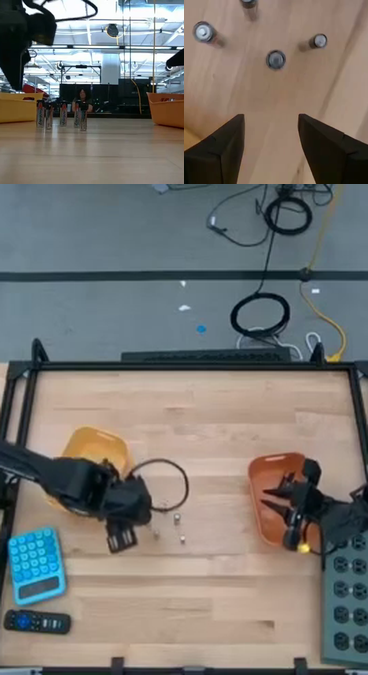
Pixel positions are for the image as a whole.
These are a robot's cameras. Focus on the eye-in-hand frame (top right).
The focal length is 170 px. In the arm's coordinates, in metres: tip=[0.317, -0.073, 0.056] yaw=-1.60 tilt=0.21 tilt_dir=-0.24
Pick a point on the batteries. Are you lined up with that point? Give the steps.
Batteries: pixel (275, 59)
Where the gripper would land: (263, 102)
Gap right in the image ≈ 0.005 m
Gap up in the image ≈ 0.042 m
Image right, in the arm's axes = (cos(yaw), sin(yaw)) = (cos(-1.60), sin(-1.60)) = (-0.029, -1.000)
Image up, in the arm's axes = (-sin(yaw), cos(yaw)) = (1.000, -0.029)
Move = gap right × image right + gap up × image up = 0.005 × (-0.029, -1.000) + 0.042 × (1.000, -0.029) = (0.042, -0.006) m
New position = tip + move = (0.317, -0.073) + (0.042, -0.006) = (0.359, -0.079) m
Distance to move = √(0.042² + (-0.006)²) = 0.042 m
Lined up (within 0.02 m)? 0.042 ≥ 0.02, so no
